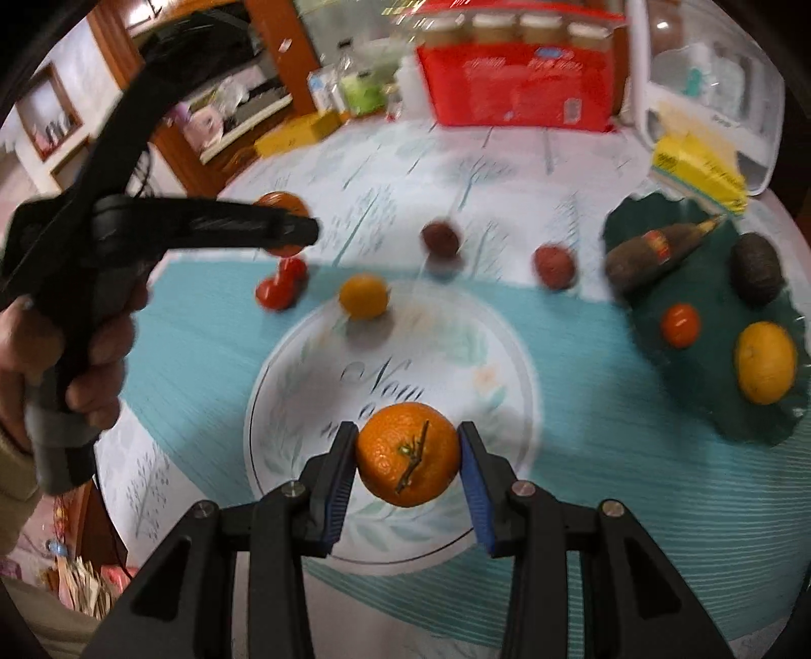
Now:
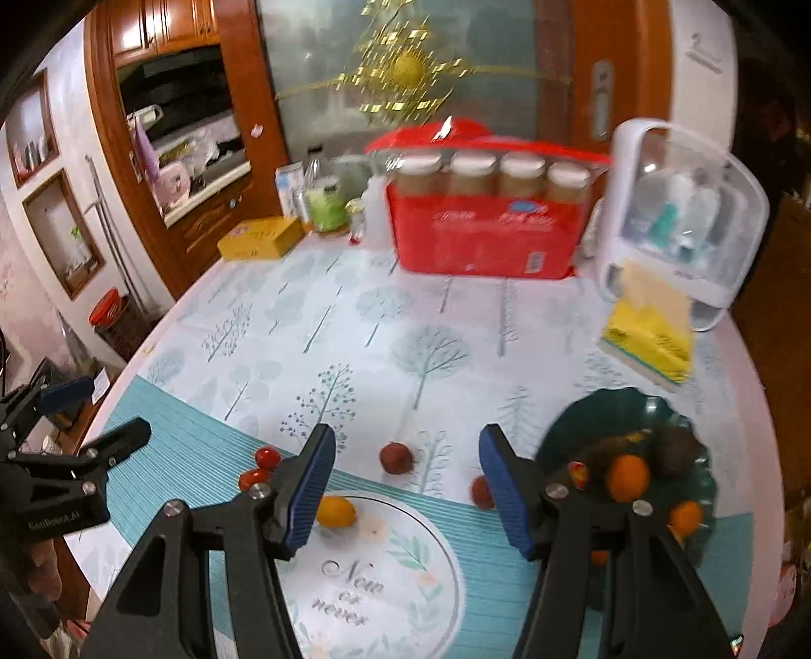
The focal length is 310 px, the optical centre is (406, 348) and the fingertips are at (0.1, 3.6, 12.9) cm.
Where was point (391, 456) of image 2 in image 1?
[433, 231]
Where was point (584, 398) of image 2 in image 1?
[643, 198]
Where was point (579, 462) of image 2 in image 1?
[653, 234]
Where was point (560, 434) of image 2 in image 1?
[624, 221]
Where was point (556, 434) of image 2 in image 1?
[619, 220]
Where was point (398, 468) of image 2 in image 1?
[443, 244]
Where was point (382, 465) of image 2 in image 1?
[424, 245]
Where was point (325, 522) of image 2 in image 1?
[351, 305]
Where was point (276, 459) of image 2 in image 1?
[303, 269]
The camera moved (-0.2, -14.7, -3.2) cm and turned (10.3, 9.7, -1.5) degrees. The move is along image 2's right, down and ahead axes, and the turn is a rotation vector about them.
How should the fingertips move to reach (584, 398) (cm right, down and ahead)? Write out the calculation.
Match in image 1: (643, 198)
Lens distortion: too large to triangulate
Depth ≈ 28.3 cm
Right of the camera ≈ 18.6 cm
Down from the camera ≈ 5.2 cm
Offset = (right, down, depth) - fingertips = (18.6, 5.2, 28.3) - (0.1, 3.6, 12.9) = (18.5, 1.6, 15.4) cm
Is that point where the fingertips would close? no
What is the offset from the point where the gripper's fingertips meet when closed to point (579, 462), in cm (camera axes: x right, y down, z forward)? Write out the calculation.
Match in image 1: (653, 234)
Lens distortion: too large to triangulate
Depth ≈ 23.1 cm
Right of the camera ≈ 15.3 cm
Down from the camera ≈ 10.1 cm
Offset = (right, down, depth) - fingertips = (15.3, 10.1, 23.1) - (0.1, 3.6, 12.9) = (15.2, 6.5, 10.2) cm
Is that point where the fingertips would close? no
